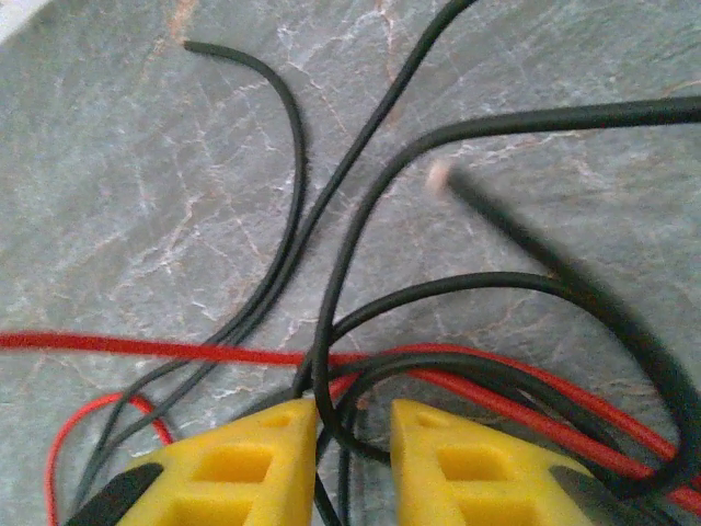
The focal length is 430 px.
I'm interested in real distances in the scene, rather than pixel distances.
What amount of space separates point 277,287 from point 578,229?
7.9 centimetres

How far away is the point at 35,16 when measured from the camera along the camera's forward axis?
200mm

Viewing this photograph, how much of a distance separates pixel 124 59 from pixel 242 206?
9.3cm

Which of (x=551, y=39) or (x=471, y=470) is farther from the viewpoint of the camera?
(x=551, y=39)

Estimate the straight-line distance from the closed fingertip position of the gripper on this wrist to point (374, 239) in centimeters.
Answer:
4.5

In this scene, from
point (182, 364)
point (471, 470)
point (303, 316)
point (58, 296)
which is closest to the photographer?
point (471, 470)

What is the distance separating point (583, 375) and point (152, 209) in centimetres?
14.6

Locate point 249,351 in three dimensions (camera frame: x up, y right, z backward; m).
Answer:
(-0.028, -0.032, -0.129)

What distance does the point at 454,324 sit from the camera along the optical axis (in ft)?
0.331

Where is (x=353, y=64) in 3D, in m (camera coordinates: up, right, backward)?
(0.054, 0.000, -0.119)

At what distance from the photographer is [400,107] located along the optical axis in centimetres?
11.1

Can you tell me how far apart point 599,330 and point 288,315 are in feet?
0.258

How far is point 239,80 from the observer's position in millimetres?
139

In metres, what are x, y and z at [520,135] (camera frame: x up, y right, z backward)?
(0.028, 0.038, -0.097)

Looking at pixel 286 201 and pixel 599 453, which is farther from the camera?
pixel 286 201

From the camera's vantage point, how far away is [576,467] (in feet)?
0.210

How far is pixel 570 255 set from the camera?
90 millimetres

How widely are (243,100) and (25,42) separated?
158mm

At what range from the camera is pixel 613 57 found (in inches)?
3.48

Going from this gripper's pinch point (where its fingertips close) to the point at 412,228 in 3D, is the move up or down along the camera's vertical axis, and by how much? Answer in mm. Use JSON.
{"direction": "up", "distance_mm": 43}

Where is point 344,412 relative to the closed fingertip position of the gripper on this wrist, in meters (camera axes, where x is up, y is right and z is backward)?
(-0.001, -0.003, -0.008)

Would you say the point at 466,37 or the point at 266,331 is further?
the point at 266,331

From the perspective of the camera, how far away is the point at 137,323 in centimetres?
15.7

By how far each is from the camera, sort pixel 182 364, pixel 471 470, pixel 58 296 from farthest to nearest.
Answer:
pixel 58 296 > pixel 182 364 > pixel 471 470

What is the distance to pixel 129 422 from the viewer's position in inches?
6.11

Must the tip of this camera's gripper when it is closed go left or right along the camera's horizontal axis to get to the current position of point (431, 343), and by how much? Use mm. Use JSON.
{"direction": "right", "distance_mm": 18}

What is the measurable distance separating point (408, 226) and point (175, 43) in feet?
0.384
